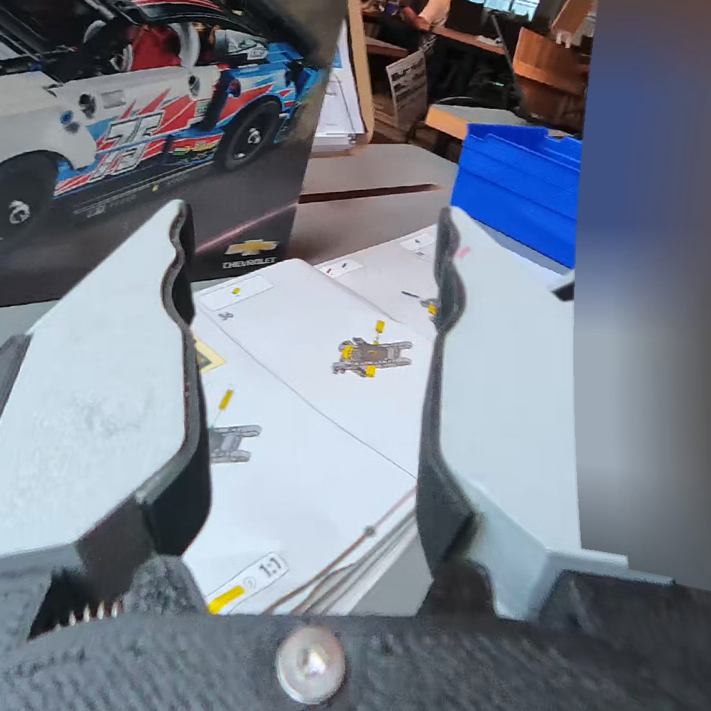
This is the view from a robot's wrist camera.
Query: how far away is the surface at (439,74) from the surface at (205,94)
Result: roughly 390.8 cm
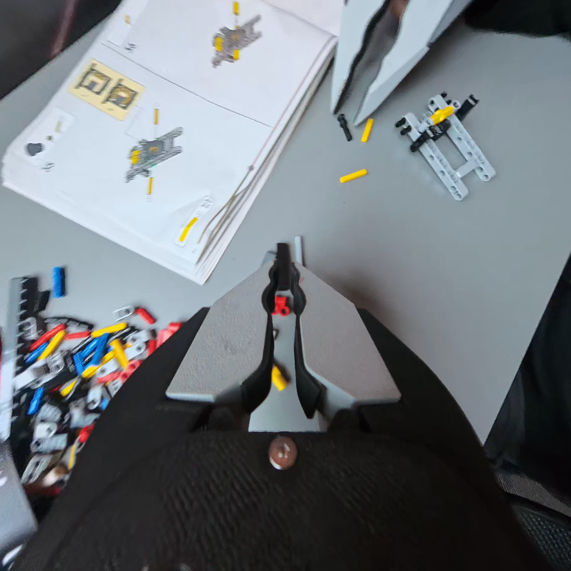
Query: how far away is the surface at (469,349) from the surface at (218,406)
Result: roughly 20.4 cm
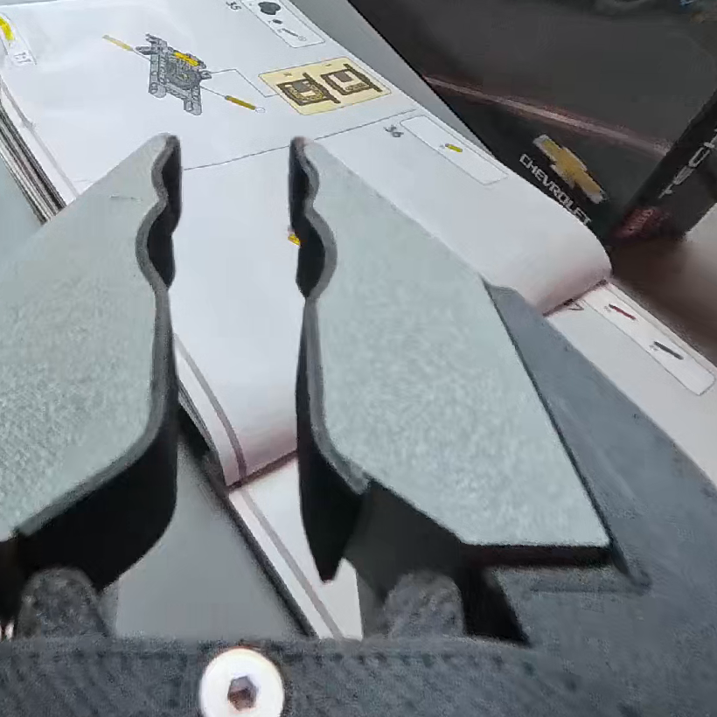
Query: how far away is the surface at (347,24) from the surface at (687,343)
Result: roughly 24.5 cm
